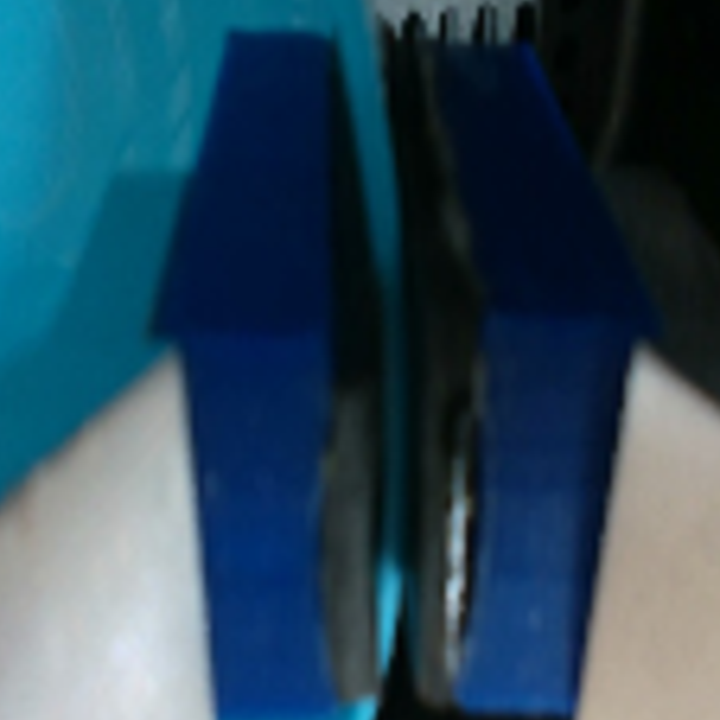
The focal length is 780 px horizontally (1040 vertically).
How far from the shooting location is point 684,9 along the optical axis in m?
0.22

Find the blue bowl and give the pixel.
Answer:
(66, 200)

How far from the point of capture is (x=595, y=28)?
0.713ft

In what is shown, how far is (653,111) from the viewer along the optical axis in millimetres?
227

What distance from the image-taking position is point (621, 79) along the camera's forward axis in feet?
0.73

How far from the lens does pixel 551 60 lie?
0.22 meters

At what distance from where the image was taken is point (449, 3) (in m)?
0.21
